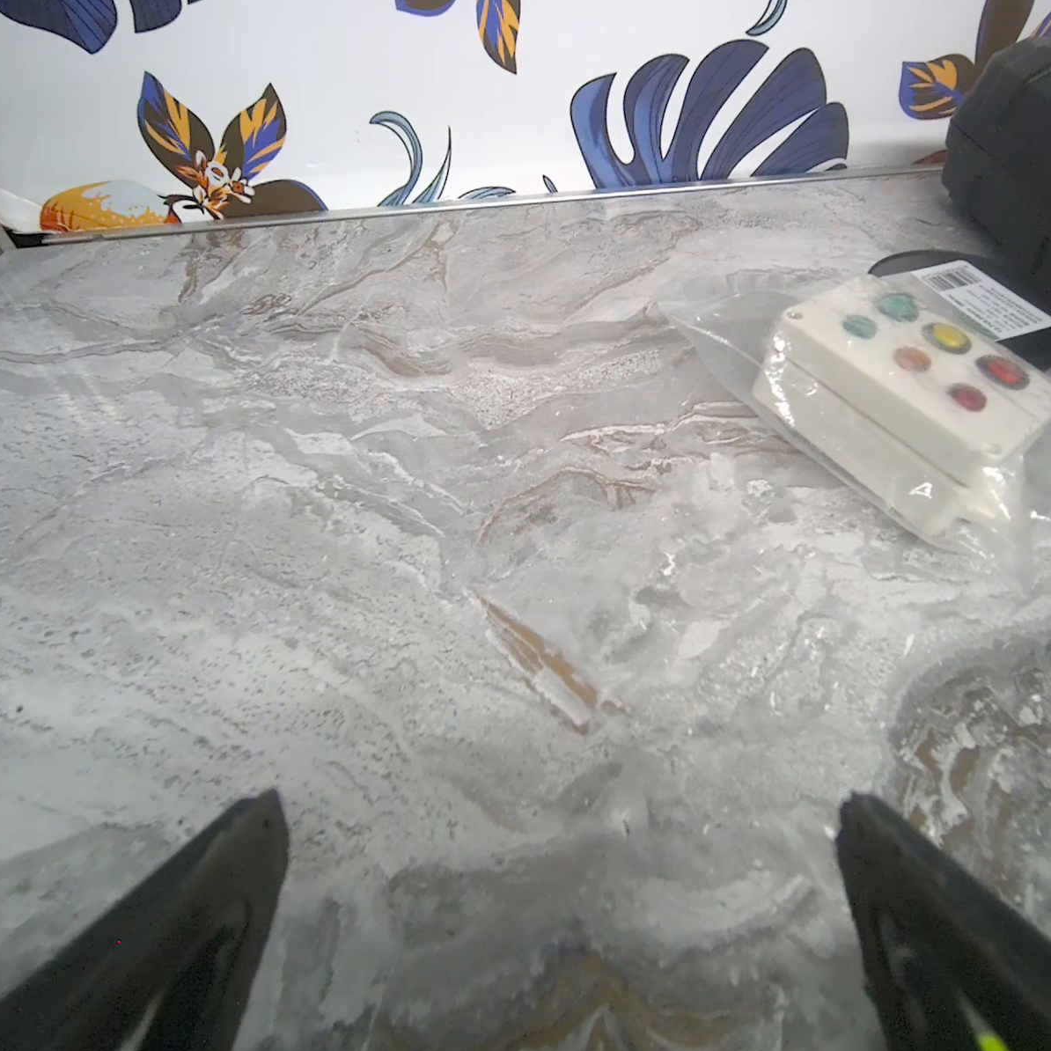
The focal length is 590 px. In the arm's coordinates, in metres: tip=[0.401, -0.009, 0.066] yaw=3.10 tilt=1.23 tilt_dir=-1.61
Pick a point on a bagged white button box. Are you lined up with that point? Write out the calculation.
Bagged white button box: pixel (917, 393)
Spot straight below the gripper: (562, 914)
Offset right in the image ≈ 0.115 m
Offset up in the image ≈ 0.125 m
Image right, in the arm's axes = (cos(yaw), sin(yaw)) = (cos(3.10), sin(3.10)) = (-0.999, 0.042)
Image up, in the arm's axes = (-sin(yaw), cos(yaw)) = (-0.042, -0.999)
Move = offset right × image right + offset up × image up = 0.115 × (-0.999, 0.042) + 0.125 × (-0.042, -0.999) = (-0.120, -0.120) m
New position = tip + move = (0.401, -0.009) + (-0.120, -0.120) = (0.281, -0.129) m
Distance to move = √((-0.120)² + (-0.120)²) = 0.170 m
Lined up (within 0.02 m)? 0.170 ≥ 0.02, so no
